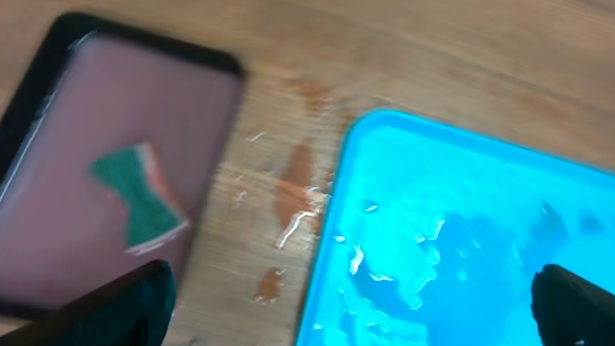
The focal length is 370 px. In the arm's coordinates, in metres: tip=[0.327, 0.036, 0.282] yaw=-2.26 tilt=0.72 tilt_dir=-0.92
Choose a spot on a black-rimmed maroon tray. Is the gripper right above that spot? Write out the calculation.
Black-rimmed maroon tray: pixel (66, 171)
Where the gripper would land: (295, 251)
Gap right in the image ≈ -0.216 m
Gap up in the image ≈ 0.070 m
Image right, in the arm's axes = (cos(yaw), sin(yaw)) = (cos(-2.26), sin(-2.26)) = (-0.636, -0.772)
Image up, in the arm's axes = (-sin(yaw), cos(yaw)) = (0.772, -0.636)
Move = gap right · image right + gap up · image up = -0.216 · (-0.636, -0.772) + 0.070 · (0.772, -0.636) = (0.191, 0.122) m
New position = tip + move = (0.327, 0.036) + (0.191, 0.122) = (0.518, 0.158) m
Distance to move = √(0.191² + 0.122²) = 0.227 m
Lined up (within 0.02 m)? 0.227 ≥ 0.02, so no
